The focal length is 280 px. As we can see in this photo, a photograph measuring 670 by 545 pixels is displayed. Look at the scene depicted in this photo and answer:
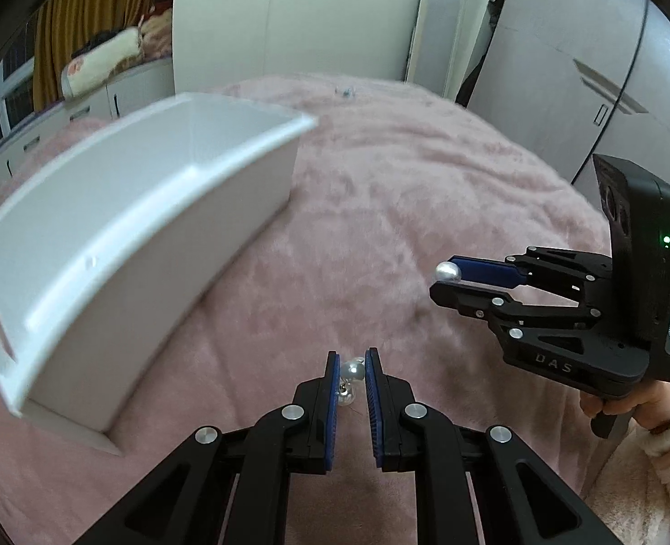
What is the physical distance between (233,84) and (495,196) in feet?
2.117

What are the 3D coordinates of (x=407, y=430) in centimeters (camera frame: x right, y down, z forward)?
(2.1, 4.6, 7.0)

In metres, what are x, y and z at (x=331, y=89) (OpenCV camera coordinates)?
(-0.012, -0.409, 0.522)

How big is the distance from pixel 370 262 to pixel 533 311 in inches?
5.91

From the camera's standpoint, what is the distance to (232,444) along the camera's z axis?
6.7 centimetres

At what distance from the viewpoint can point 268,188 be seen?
22.4cm

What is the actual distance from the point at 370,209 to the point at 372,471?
0.805 feet

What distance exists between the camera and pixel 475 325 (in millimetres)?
224

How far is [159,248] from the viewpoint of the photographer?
124mm

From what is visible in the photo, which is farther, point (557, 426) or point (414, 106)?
point (414, 106)

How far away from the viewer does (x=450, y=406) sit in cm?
17.9

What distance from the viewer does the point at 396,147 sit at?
0.396 m

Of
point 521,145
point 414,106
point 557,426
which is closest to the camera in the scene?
point 557,426

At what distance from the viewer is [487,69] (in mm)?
1266

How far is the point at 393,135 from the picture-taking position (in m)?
0.420

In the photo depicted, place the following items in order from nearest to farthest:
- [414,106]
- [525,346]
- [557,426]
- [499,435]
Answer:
[499,435] → [525,346] → [557,426] → [414,106]

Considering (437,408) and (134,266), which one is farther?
(437,408)

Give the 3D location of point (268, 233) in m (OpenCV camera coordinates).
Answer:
(-0.061, -0.036, 0.251)

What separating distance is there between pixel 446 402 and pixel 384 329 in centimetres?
7.6

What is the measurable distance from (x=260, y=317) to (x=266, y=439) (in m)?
0.137

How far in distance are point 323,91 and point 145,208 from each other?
0.441 meters

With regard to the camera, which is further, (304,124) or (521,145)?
(521,145)

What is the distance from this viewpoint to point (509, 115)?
4.163ft
